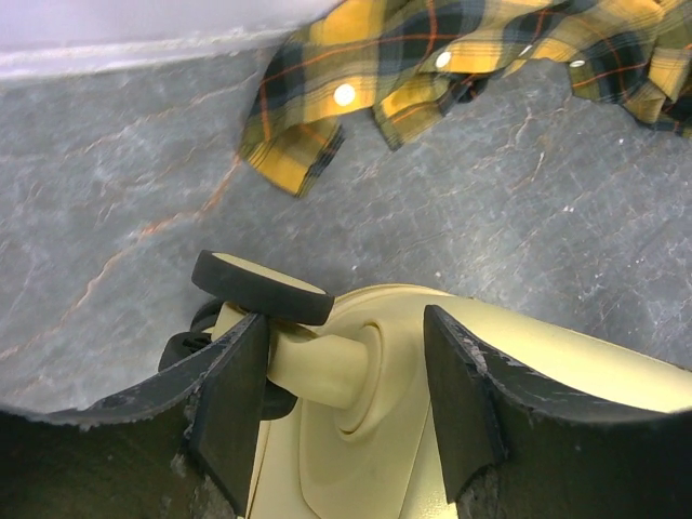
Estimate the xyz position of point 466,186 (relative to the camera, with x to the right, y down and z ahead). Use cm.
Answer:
(10.6, -6.7, 39.3)

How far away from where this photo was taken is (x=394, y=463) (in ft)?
0.462

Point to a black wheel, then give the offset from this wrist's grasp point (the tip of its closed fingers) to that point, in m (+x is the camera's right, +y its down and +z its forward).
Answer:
(260,287), offset (-0.029, -0.010, -0.005)

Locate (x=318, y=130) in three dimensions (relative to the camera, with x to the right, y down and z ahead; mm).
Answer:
(-26, -96, 315)

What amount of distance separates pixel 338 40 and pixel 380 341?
0.244 m

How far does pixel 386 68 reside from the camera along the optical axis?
286 mm

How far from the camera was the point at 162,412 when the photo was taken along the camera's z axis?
0.063 m

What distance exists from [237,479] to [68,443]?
0.064 metres

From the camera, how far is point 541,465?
5.8 cm

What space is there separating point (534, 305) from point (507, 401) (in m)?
0.376

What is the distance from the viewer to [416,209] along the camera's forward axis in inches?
14.81

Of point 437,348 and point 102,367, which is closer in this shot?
point 437,348

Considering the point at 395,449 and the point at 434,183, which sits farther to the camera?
the point at 434,183

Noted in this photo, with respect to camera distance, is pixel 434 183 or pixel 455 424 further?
pixel 434 183

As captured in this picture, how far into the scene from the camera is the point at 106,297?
29.9cm

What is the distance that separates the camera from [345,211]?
35.6 centimetres

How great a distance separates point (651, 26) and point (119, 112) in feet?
1.450

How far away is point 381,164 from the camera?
367 mm
